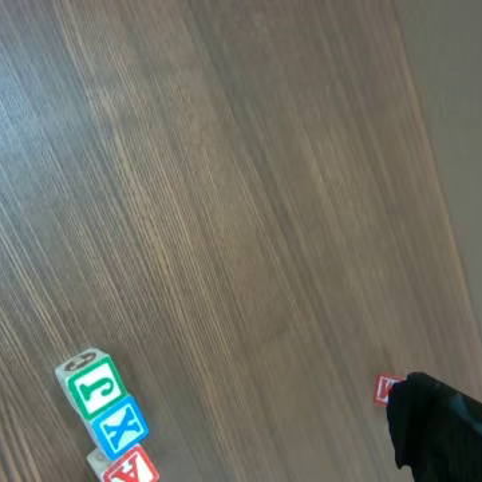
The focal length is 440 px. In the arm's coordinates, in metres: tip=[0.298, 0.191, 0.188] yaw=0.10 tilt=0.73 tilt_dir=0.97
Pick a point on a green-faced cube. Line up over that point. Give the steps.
Green-faced cube: pixel (89, 376)
Where the gripper would land: (28, 317)
Gap right in the image: about 0.030 m
Gap up in the image: about -0.033 m
Image right, in the arm's axes = (cos(yaw), sin(yaw)) = (cos(0.10), sin(0.10)) = (0.995, 0.100)
Image up, in the arm's axes = (-sin(yaw), cos(yaw)) = (-0.100, 0.995)
Move = gap right * image right + gap up * image up = 0.030 * (0.995, 0.100) + (-0.033) * (-0.100, 0.995) = (0.033, -0.030) m
Goal = tip + move = (0.298, 0.191) + (0.033, -0.030) = (0.331, 0.161) m
Length of the move = sqrt(0.033^2 + (-0.030)^2) = 0.045 m
Lined up already (within 0.02 m)? 0.045 >= 0.02, so no
